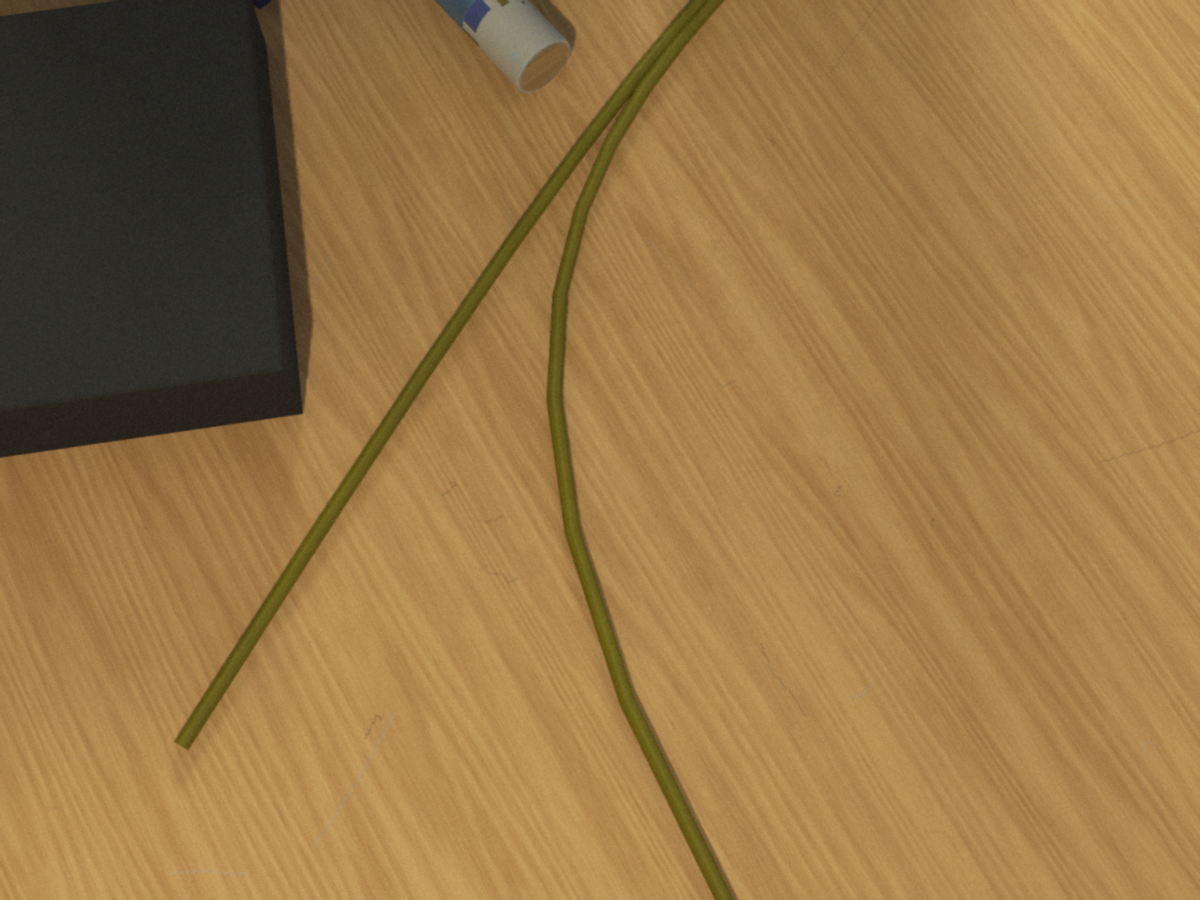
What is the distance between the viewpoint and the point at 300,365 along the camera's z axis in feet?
1.665

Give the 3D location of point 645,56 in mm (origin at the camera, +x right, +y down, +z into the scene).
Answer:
(14, -122, 539)

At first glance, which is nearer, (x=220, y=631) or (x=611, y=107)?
(x=220, y=631)

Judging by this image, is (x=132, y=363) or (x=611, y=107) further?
(x=611, y=107)

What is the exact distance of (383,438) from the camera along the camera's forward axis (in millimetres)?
495

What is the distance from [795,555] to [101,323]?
0.202 meters

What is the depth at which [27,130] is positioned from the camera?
49.8cm

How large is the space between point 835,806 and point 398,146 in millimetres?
237

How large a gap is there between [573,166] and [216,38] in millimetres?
111

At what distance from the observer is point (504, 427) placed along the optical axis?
50.0 centimetres

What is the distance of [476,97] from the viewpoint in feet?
1.769

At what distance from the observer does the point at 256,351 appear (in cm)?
47.3

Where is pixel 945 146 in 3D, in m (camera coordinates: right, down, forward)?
(0.106, -0.093, 0.531)

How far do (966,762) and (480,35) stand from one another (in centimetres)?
25.8

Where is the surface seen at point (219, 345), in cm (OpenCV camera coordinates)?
(-10.4, -2.9, 47.3)

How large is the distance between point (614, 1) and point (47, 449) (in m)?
0.223

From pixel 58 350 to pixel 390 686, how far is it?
0.129m

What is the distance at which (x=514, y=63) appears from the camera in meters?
0.524

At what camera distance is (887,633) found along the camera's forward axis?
477 mm

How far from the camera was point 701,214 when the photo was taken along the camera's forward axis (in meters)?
0.524
